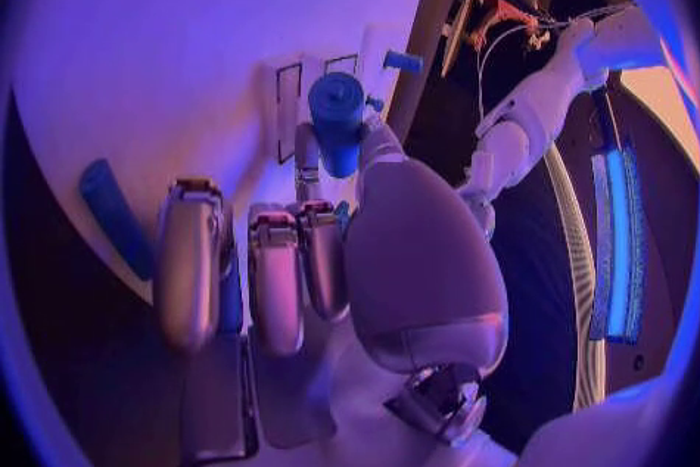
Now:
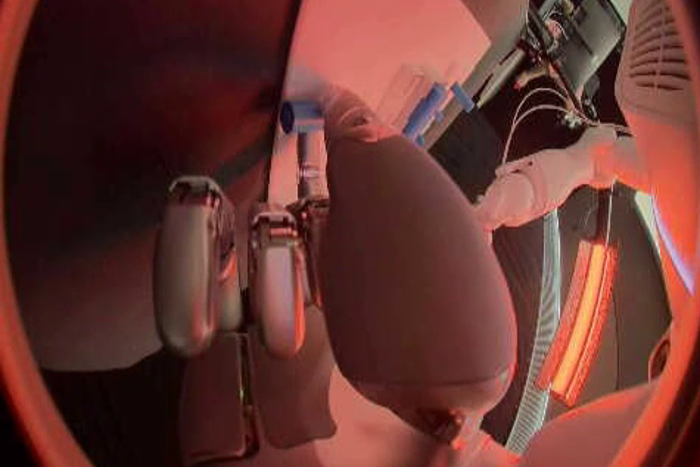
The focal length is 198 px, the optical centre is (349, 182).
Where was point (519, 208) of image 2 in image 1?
[515, 161]
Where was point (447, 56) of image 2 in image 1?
[351, 22]
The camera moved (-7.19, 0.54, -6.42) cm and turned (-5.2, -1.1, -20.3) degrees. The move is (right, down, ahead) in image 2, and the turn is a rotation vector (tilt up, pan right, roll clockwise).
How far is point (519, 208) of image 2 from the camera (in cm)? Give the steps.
Match in image 1: (515, 161)
Lens distortion: too large to triangulate
Estimated depth ≈ 29.9 cm
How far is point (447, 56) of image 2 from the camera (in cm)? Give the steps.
Match in image 1: (351, 22)
Lens distortion: too large to triangulate
Estimated depth ≈ 20.3 cm
